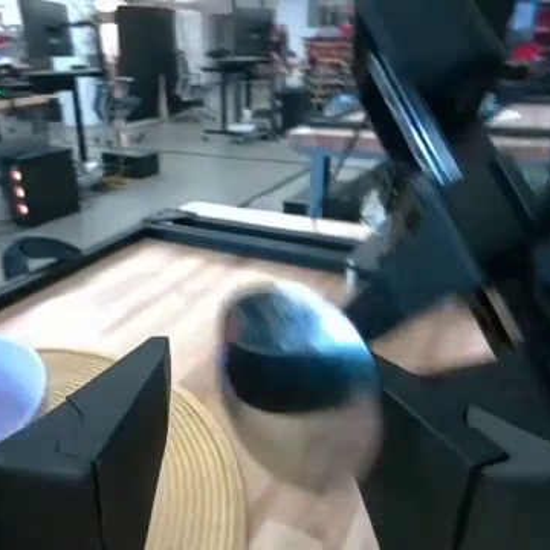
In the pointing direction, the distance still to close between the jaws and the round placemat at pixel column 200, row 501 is 142 mm.
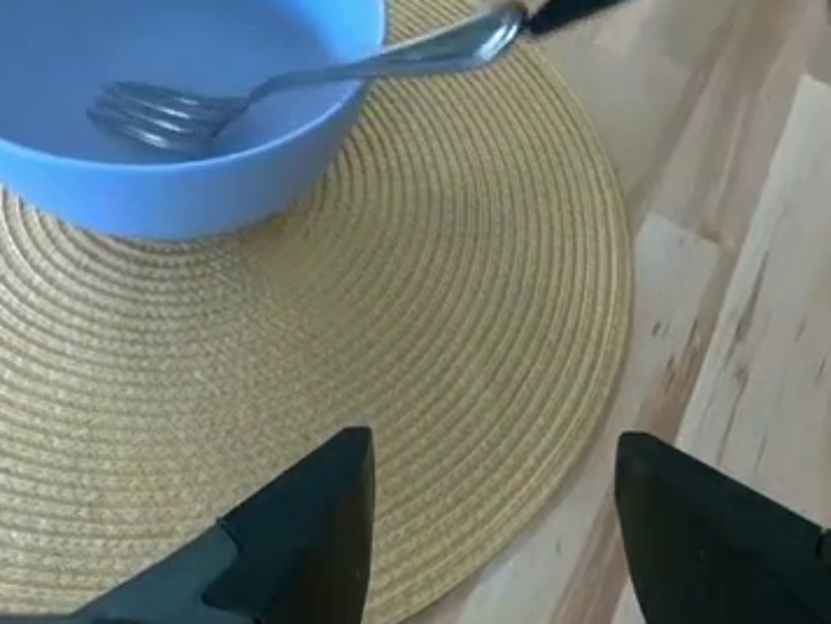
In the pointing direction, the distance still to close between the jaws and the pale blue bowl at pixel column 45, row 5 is 204 mm.
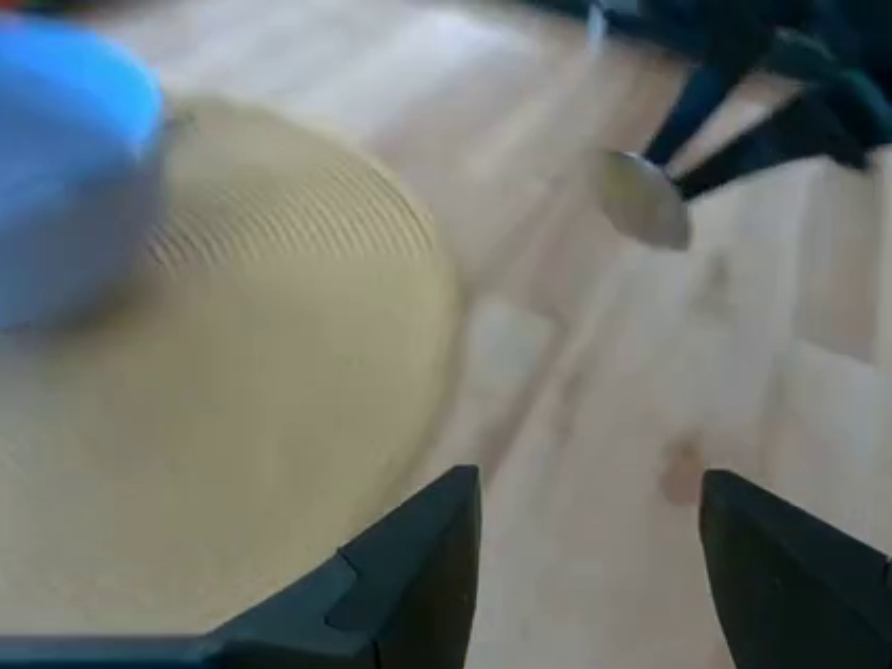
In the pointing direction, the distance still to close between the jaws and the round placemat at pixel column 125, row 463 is 119 mm.
